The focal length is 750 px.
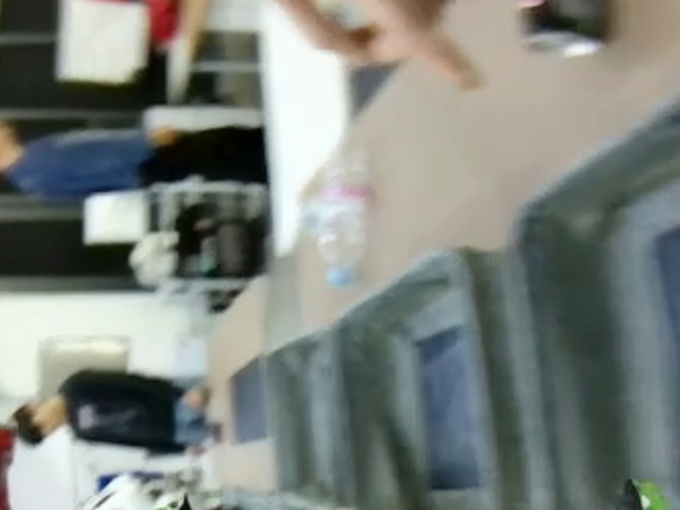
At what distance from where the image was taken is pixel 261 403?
211.0 centimetres

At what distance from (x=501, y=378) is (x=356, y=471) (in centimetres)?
28.6

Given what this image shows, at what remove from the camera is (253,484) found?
219.7 centimetres

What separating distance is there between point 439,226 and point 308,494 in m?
0.50

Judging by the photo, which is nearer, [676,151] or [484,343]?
[676,151]

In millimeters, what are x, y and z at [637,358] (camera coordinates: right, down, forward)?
(185, 62, 443)

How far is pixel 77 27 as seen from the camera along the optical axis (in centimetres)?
516.5

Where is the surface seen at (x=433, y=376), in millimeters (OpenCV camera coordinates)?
(93, 122, 748)

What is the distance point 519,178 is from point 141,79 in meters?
5.79

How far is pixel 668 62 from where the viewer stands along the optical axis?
1.421ft

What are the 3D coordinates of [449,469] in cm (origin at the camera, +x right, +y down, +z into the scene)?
(10.5, 20.6, 70.3)

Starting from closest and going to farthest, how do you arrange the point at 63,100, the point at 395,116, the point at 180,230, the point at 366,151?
1. the point at 395,116
2. the point at 366,151
3. the point at 180,230
4. the point at 63,100

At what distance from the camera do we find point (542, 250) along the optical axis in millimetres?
449

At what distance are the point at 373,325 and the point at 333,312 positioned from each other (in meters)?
0.31

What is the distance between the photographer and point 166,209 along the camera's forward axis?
5092 mm

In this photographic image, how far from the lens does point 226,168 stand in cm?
346.9

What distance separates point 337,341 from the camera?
2.551 feet

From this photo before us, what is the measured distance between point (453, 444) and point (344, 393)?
13.2cm

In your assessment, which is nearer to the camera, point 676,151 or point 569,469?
point 676,151

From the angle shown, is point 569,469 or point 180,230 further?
point 180,230

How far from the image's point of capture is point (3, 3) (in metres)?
5.81

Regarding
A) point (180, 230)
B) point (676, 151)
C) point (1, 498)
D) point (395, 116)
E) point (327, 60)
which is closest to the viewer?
point (676, 151)

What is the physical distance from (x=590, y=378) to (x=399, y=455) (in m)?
0.36
